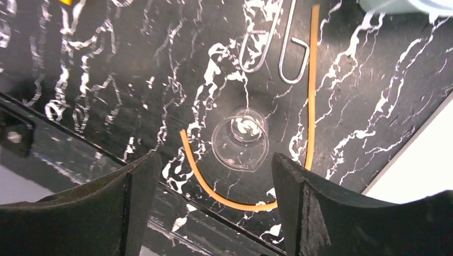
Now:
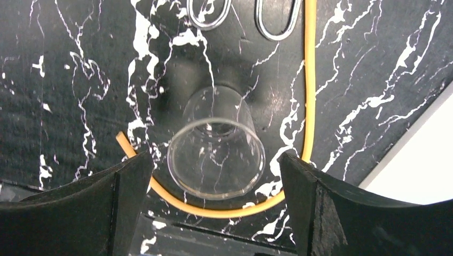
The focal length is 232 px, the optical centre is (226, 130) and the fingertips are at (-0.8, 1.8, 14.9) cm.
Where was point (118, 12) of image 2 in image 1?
[200, 57]
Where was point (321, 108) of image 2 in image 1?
[320, 133]
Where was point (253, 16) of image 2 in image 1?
[277, 68]
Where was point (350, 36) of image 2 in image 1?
[340, 86]
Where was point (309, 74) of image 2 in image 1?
[311, 107]
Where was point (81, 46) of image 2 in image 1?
[176, 74]
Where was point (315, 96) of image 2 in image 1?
[315, 124]
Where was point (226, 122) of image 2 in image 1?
[250, 129]
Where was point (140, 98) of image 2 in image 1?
[201, 109]
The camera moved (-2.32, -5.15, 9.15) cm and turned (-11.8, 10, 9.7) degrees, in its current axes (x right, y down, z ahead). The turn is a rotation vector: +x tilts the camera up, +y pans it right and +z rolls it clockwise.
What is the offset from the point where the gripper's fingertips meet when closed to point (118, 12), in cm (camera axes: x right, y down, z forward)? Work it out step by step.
In image 1: (200, 57)
Lens distortion: small, but the parallax is too slight for a reliable depth
Depth ≈ 15.9 cm
Right of the camera = (x − centre x) × depth ÷ focal length = (118 − 226) × 15.9 ÷ 232 = -7.4 cm
Down from the camera = (y − centre y) × depth ÷ focal length = (12 − 130) × 15.9 ÷ 232 = -8.1 cm
From the fingertips = (right, down, depth) − fingertips = (-7.4, -8.1, 15.9) − (-0.8, 1.8, 14.9) = (-6.6, -9.9, 1.0) cm
Between the fingers? no
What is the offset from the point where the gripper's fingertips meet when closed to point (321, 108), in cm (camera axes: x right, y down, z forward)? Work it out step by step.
In image 1: (320, 133)
Lens distortion: small
With the camera's turn undone = (320, 133) rotated by (11.8, -10, -9.7) degrees = (273, 74)
Shift in x = 273 − 321 = -48 px
Pixels from centre = 273 − 226 = 47 px
Depth = (focal length × move right − pixels from centre × move ahead) ÷ shift = (232 × (-2.32) − 47 × 9.15) ÷ (-48) = (-538.24 − 430.05) ÷ (-48) = -968.29 ÷ (-48) = 20.2 cm
Right of the camera = (x − centre x) × depth ÷ focal length = (321 − 226) × 20.2 ÷ 232 = 8.3 cm
Down from the camera = (y − centre y) × depth ÷ focal length = (108 − 130) × 20.2 ÷ 232 = -1.9 cm
From the fingertips = (right, down, depth) − fingertips = (8.3, -1.9, 20.2) − (-0.8, 1.8, 14.9) = (9.1, -3.7, 5.3) cm
Between the fingers? no
